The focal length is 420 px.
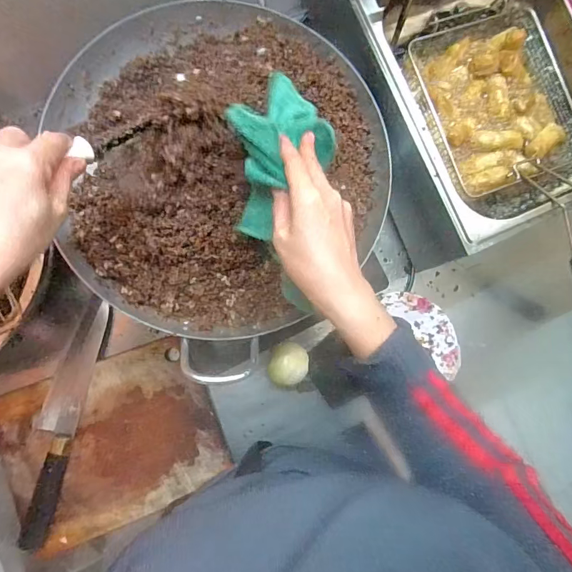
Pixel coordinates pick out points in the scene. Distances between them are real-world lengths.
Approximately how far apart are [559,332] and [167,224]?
1.27 metres

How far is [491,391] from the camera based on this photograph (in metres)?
1.44

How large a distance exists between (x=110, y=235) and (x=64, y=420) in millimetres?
263

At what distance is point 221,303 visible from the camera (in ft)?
1.53

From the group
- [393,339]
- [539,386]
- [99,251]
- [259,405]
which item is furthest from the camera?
[539,386]

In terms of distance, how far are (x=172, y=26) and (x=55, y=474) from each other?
566 millimetres

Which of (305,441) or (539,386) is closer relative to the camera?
(305,441)

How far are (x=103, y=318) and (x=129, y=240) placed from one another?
0.566ft

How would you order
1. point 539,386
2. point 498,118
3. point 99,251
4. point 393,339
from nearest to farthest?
1. point 393,339
2. point 99,251
3. point 498,118
4. point 539,386

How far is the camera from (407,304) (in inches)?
23.83

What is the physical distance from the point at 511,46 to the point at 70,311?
2.200 ft

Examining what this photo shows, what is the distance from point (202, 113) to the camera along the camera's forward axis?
37.5 centimetres

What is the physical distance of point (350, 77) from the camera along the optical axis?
0.50 metres

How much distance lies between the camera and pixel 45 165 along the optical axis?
28.4 centimetres

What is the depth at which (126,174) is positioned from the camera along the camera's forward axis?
1.509 feet

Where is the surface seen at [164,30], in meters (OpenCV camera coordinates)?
(-0.142, -0.298, 0.490)

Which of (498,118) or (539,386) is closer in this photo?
(498,118)

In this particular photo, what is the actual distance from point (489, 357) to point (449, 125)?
113.3 cm

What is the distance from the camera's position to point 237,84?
0.46 m

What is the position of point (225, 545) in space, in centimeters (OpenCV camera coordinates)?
(-3.2, 14.0, 23.4)

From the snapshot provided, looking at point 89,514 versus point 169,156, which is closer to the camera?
point 169,156

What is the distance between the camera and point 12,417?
21.91 inches

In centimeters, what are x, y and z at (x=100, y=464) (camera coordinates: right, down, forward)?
(-23.8, 23.0, 56.2)
